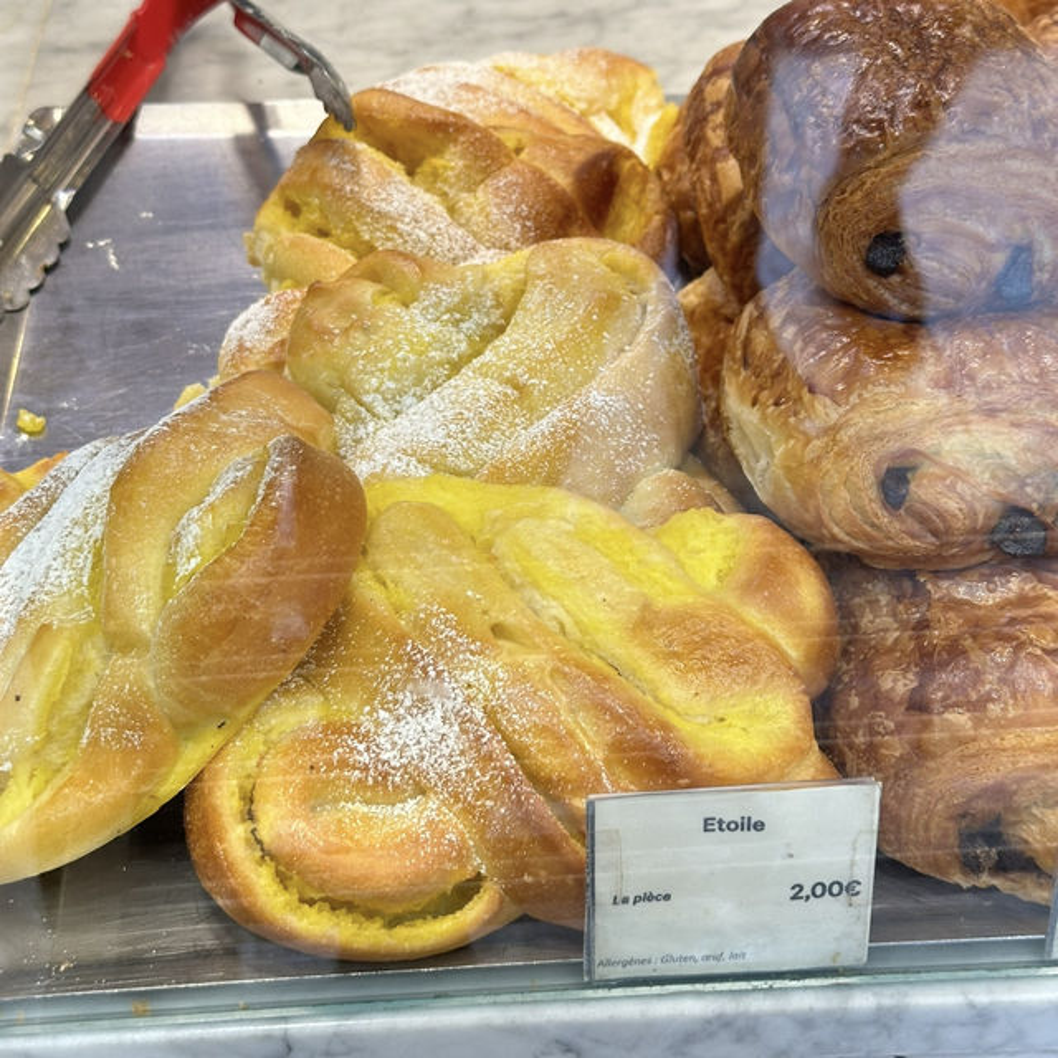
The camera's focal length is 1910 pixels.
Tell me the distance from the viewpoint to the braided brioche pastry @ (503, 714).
14.8in.
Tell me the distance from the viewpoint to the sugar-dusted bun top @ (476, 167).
21.3in.
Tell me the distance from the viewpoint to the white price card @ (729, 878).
14.6in.
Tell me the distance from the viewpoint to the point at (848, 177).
15.6in.
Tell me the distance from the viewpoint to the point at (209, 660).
14.7in.
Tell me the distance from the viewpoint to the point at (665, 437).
17.5in.
